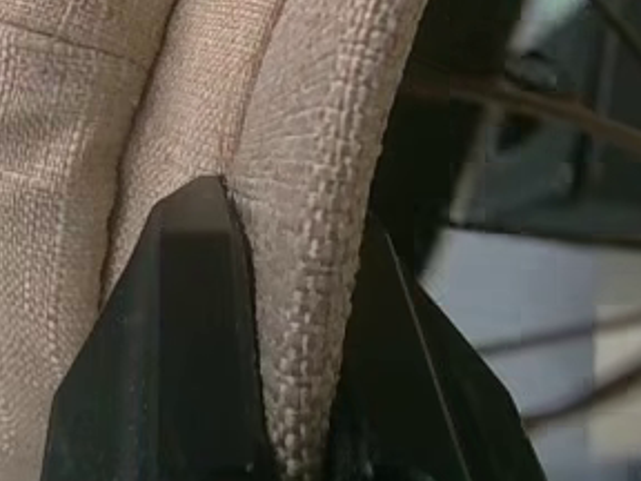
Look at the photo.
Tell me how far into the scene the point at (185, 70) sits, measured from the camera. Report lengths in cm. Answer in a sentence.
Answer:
Looking through the camera, the point at (185, 70) is about 11 centimeters away.
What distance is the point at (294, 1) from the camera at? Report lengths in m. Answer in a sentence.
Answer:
The camera is separated from the point at (294, 1) by 0.10 meters.
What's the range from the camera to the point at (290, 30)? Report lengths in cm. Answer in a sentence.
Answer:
From where the picture was taken, the point at (290, 30) is about 10 centimeters away.
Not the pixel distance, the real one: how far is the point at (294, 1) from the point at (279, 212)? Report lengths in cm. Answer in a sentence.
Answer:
A straight line from the point at (294, 1) to the point at (279, 212) would be 4 centimeters long.
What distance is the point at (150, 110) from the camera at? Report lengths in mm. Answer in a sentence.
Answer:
Relative to the camera, the point at (150, 110) sits at a depth of 108 millimeters.
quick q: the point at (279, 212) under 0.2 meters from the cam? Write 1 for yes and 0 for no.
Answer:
1
